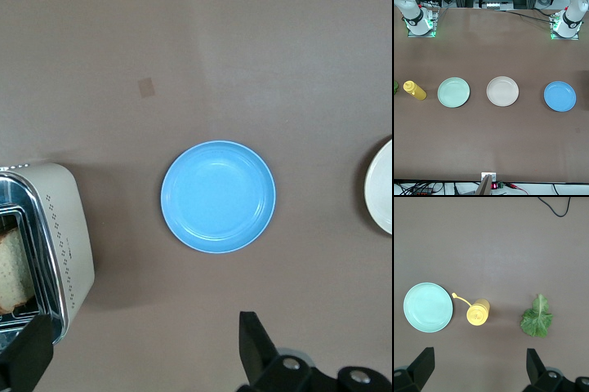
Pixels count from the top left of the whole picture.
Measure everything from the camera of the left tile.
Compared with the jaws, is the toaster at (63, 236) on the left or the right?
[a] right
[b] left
b
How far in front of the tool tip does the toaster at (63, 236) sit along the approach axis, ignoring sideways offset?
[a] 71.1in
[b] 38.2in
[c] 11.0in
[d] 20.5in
c
